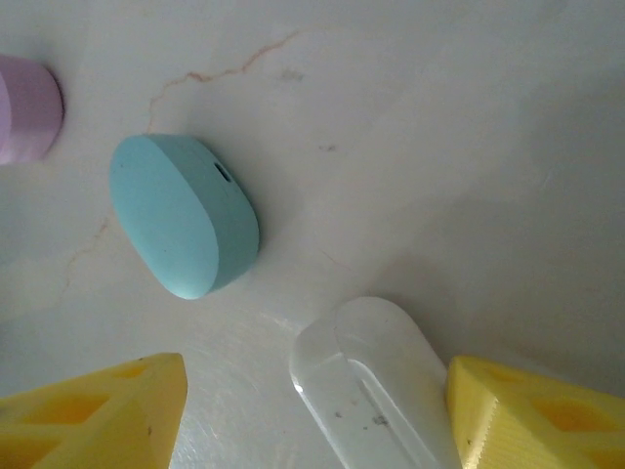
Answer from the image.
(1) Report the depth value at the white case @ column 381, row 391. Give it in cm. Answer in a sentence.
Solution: The z-distance from the camera to the white case @ column 381, row 391 is 9.3 cm.
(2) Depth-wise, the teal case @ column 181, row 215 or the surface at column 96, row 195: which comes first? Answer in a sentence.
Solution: Looking at the teal case @ column 181, row 215 and the surface at column 96, row 195, the camera sits closer to the teal case @ column 181, row 215.
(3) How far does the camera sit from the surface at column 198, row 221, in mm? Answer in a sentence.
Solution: The estimated depth of the surface at column 198, row 221 from the camera is 113 mm.
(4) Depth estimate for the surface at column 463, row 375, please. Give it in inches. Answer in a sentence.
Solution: The surface at column 463, row 375 has a depth from the camera of 3.3 in.
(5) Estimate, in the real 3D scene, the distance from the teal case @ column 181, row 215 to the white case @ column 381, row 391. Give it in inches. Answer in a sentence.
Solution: A string stretched from the teal case @ column 181, row 215 to the white case @ column 381, row 391 would measure 3.0 in.
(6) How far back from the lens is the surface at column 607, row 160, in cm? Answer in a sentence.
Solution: Relative to the camera, the surface at column 607, row 160 sits at a depth of 7.8 cm.
